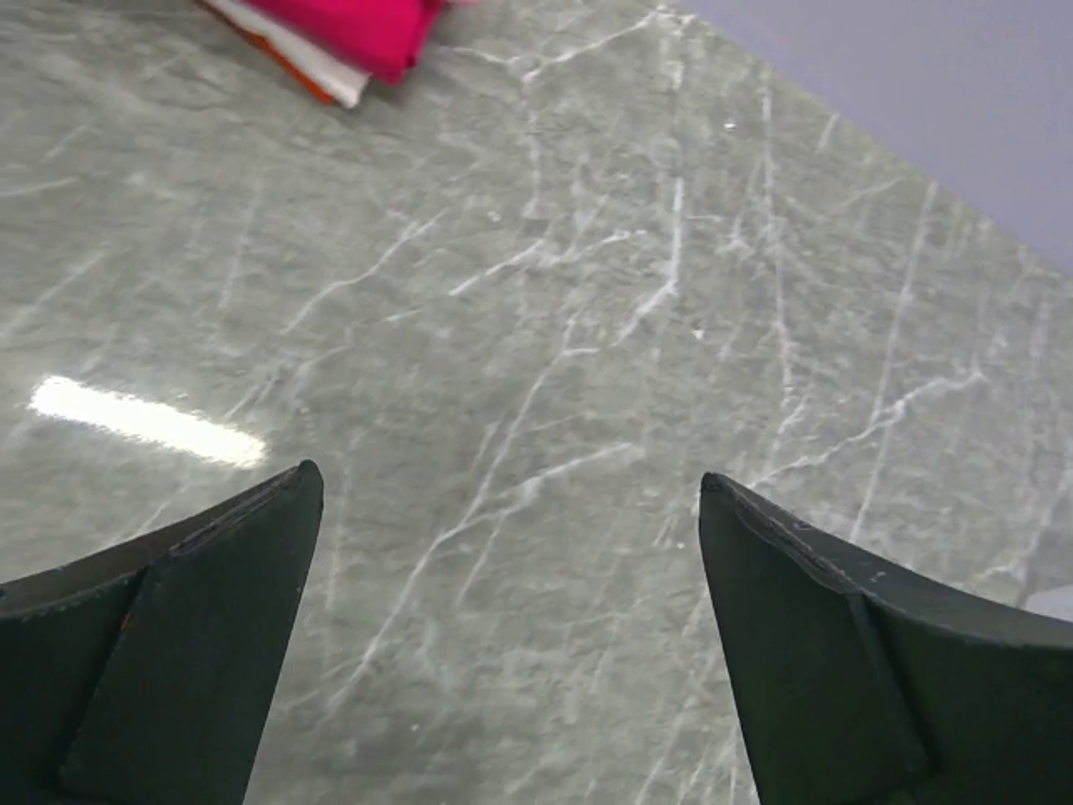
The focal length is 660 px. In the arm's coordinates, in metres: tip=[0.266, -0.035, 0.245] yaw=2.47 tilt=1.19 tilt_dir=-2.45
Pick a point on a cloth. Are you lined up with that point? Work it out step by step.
Cloth: at (378, 34)
Going straight down, the gripper lands at: (322, 535)
Error right in the image ≈ -0.009 m (measured parallel to the ground, though from here the point appears right of the landing spot)
Error up in the image ≈ 0.257 m
Image right, in the arm's axes = (cos(yaw), sin(yaw)) = (cos(2.47), sin(2.47)) = (-0.783, 0.622)
Image up, in the arm's axes = (-sin(yaw), cos(yaw)) = (-0.622, -0.783)
Move = error right × image right + error up × image up = -0.009 × (-0.783, 0.622) + 0.257 × (-0.622, -0.783) = (-0.153, -0.207) m
Target = tip + move = (0.266, -0.035) + (-0.153, -0.207) = (0.113, -0.242) m
Distance to move = √((-0.153)² + (-0.207)²) = 0.257 m
Lined up (within 0.02 m)? 0.257 ≥ 0.02, so no
